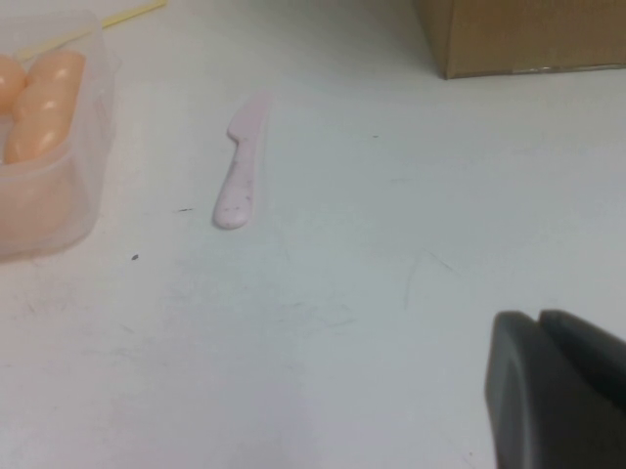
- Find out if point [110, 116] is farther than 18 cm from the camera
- Yes
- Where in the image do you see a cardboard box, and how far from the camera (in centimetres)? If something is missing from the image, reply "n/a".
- [528, 33], 42.3 cm
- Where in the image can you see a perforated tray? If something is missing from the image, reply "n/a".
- n/a
